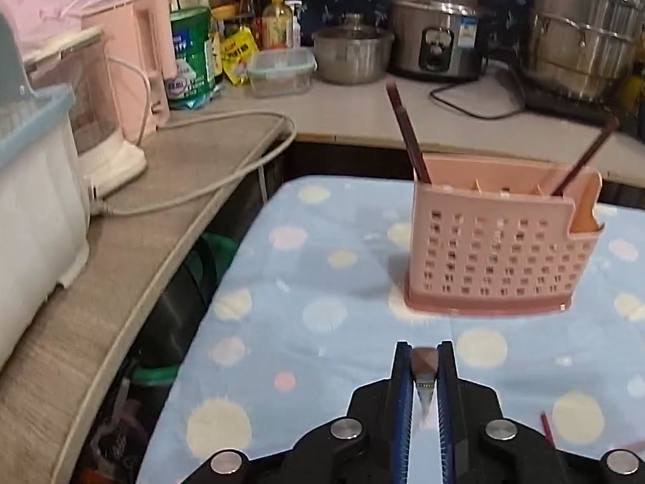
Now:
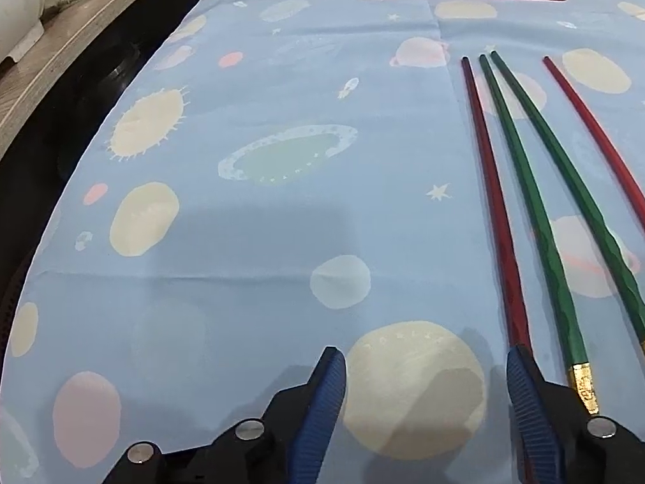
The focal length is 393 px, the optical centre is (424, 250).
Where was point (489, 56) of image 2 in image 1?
hidden
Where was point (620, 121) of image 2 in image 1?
hidden
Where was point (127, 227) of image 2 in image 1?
out of view
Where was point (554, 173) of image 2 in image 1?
out of view
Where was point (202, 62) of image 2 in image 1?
[258, 373]
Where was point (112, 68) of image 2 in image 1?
hidden
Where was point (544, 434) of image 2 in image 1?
on the gripper
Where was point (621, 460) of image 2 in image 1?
on the gripper
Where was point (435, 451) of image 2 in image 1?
out of view
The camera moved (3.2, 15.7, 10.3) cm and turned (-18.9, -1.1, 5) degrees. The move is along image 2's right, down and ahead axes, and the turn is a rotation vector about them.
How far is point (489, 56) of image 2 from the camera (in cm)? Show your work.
In image 1: hidden, so can't triangulate
Estimated depth ~ 23.8 cm
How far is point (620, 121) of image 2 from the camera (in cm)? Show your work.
In image 1: hidden, so can't triangulate
Estimated depth ~ 21.1 cm
